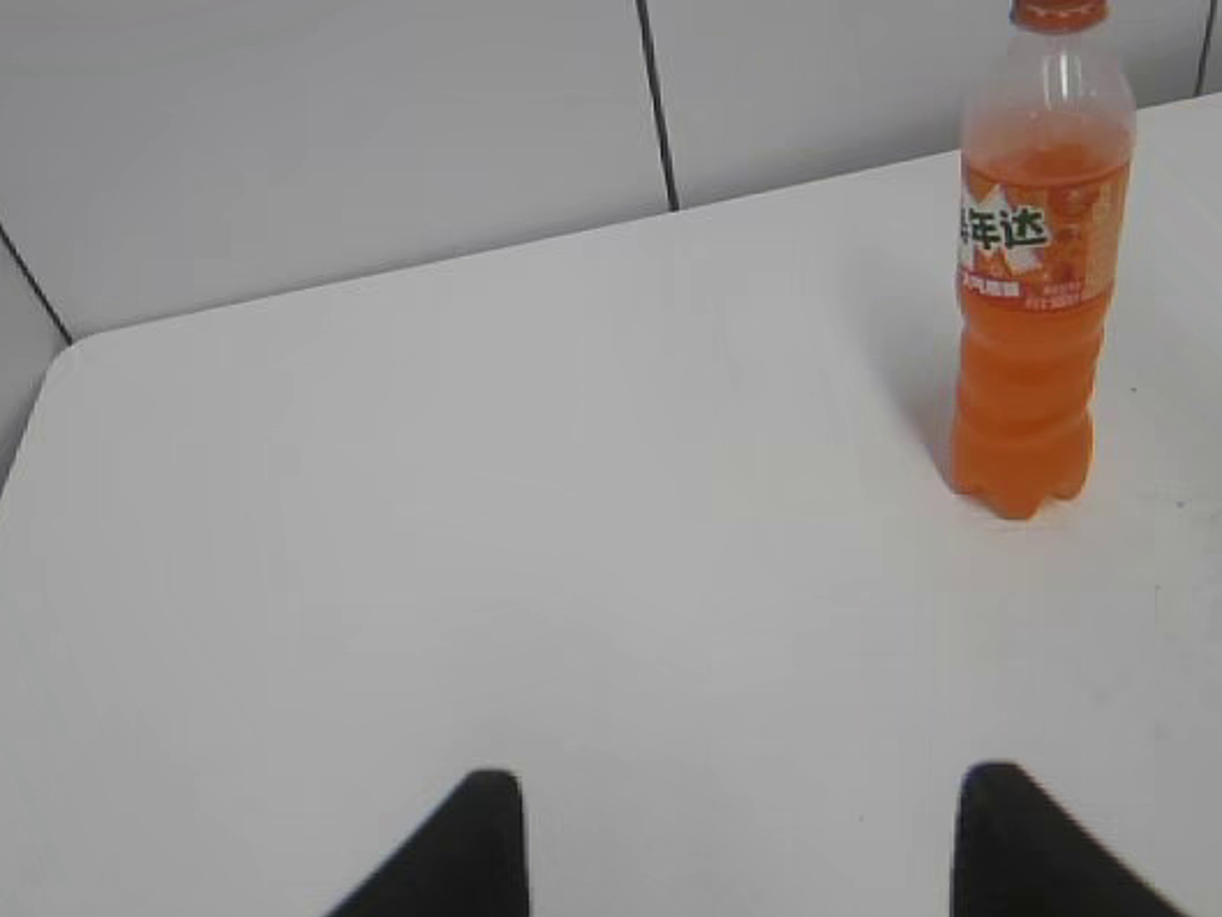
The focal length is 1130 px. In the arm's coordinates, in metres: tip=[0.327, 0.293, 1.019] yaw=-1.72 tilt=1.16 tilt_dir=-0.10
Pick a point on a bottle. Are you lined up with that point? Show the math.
Bottle: at (1052, 116)
Spot straight below the gripper: below the picture
Gap right in the picture ≈ 0.103 m
Gap up in the picture ≈ 0.321 m
Picture right, in the arm's axes = (cos(yaw), sin(yaw)) = (cos(-1.72), sin(-1.72)) = (-0.149, -0.989)
Picture up, in the arm's axes = (-sin(yaw), cos(yaw)) = (0.989, -0.149)
Move = gap right × picture right + gap up × picture up = 0.103 × (-0.149, -0.989) + 0.321 × (0.989, -0.149) = (0.302, -0.150) m
New position = tip + move = (0.327, 0.293) + (0.302, -0.150) = (0.629, 0.143) m
Distance to move = √(0.302² + (-0.150)²) = 0.337 m
Lined up (within 0.02 m)? 0.337 ≥ 0.02, so no
